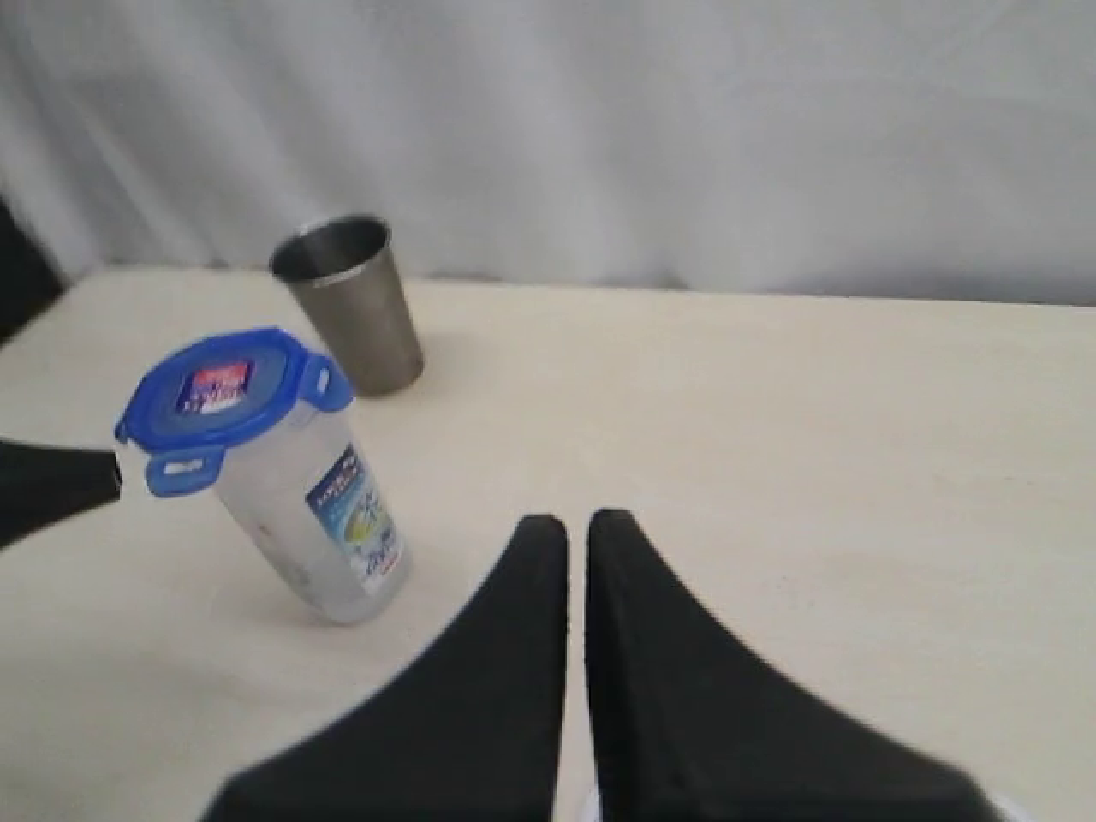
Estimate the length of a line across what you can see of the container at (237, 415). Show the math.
Physical span ≈ 17.0 cm
Opposite edges: (156, 365), (402, 540)
Span in the image = √((402 − 156)² + (540 − 365)²) = 302 px
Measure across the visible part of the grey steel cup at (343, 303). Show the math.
Physical span ≈ 13.6 cm
Opposite edges: (322, 223), (368, 395)
Span in the image = √((368 − 322)² + (395 − 223)²) = 178 px
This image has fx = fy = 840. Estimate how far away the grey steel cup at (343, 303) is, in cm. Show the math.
Distance from the camera = focal length × physical span / span in the image = 840 × 13.6 / 178 = 64.2 cm
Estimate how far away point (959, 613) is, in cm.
43.2
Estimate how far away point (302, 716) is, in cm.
46.1
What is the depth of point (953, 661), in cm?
41.5
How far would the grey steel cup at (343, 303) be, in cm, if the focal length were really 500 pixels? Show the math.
Distance from the camera = focal length × physical span / span in the image = 500 × 13.6 / 178 = 38.2 cm
